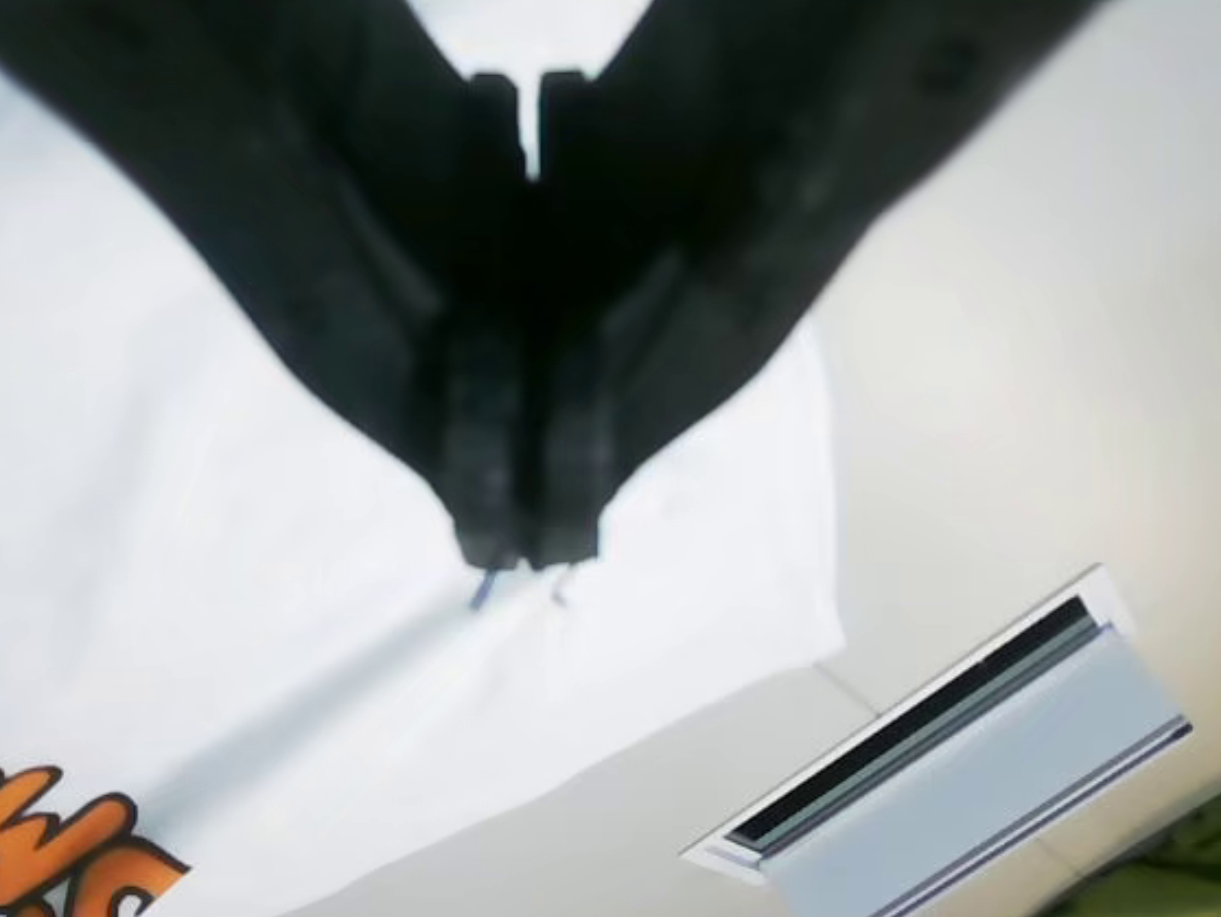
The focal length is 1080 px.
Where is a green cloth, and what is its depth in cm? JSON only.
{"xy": [1189, 894], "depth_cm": 89.1}
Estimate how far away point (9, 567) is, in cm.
27.4
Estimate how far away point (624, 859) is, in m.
0.56
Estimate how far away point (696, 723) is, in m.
0.50
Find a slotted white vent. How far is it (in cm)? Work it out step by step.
Position in the image: (950, 773)
Endpoints: (783, 897), (1136, 653)
Apparent size = √((1136 - 783)² + (897 - 653)²) = 429 px
True size ≈ 25.0 cm
Depth = focal length · true size / apparent size = 1080 · 25.0 / 429 = 62.9 cm
